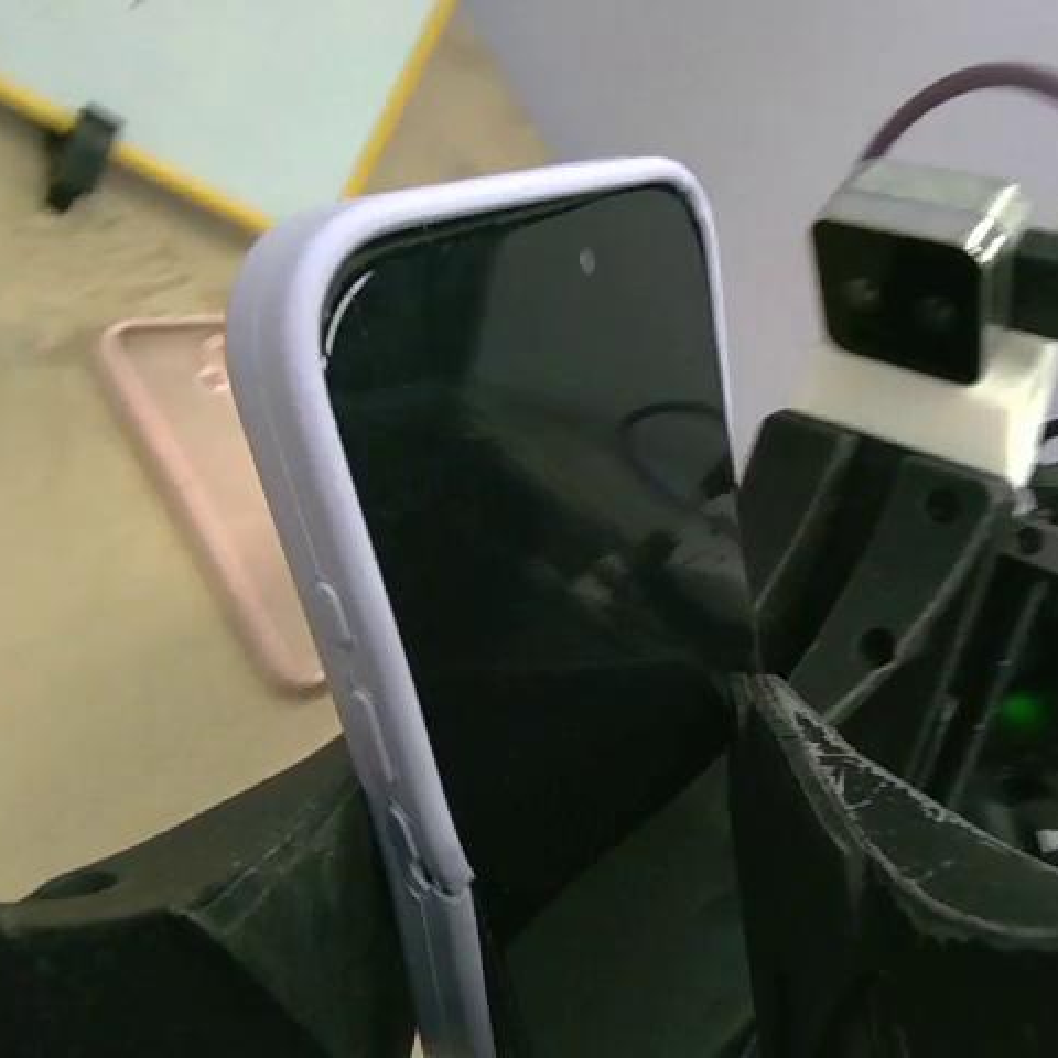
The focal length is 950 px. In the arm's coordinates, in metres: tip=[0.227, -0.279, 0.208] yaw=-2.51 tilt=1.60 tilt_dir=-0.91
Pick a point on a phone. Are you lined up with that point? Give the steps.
Phone: pixel (558, 552)
Where the gripper would land if it went straight down: (49, 998)
Gap right in the image ≈ -0.030 m, ignoring height (the point only appears right of the landing spot because of the viewpoint)
Gap up in the image ≈ -0.005 m, ignoring height (the point only appears above the landing spot because of the viewpoint)
Image right, in the arm's axes = (cos(yaw), sin(yaw)) = (cos(-2.51), sin(-2.51)) = (-0.807, -0.590)
Image up, in the arm's axes = (-sin(yaw), cos(yaw)) = (0.590, -0.807)
Move = gap right * image right + gap up * image up = -0.030 * (-0.807, -0.590) + (-0.005) * (0.590, -0.807) = (0.021, 0.022) m
New position = tip + move = (0.227, -0.279) + (0.021, 0.022) = (0.248, -0.257) m
Distance to move = sqrt(0.021^2 + 0.022^2) = 0.030 m
Lined up (within 0.02 m)? 0.030 >= 0.02, so no
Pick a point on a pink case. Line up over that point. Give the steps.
Pink case: pixel (192, 477)
Where the gripper would land if it went straight down: (49, 998)
Gap right in the image ≈ -0.028 m, ignoring height (the point only appears right of the landing spot because of the viewpoint)
Gap up in the image ≈ 0.174 m
Image right, in the arm's axes = (cos(yaw), sin(yaw)) = (cos(-2.51), sin(-2.51)) = (-0.807, -0.590)
Image up, in the arm's axes = (-sin(yaw), cos(yaw)) = (0.590, -0.807)
Move = gap right * image right + gap up * image up = -0.028 * (-0.807, -0.590) + 0.174 * (0.590, -0.807) = (0.125, -0.124) m
New position = tip + move = (0.227, -0.279) + (0.125, -0.124) = (0.352, -0.403) m
Distance to move = sqrt(0.125^2 + (-0.124)^2) = 0.176 m
Lined up before moving (within 0.02 m)? 0.176 >= 0.02, so no
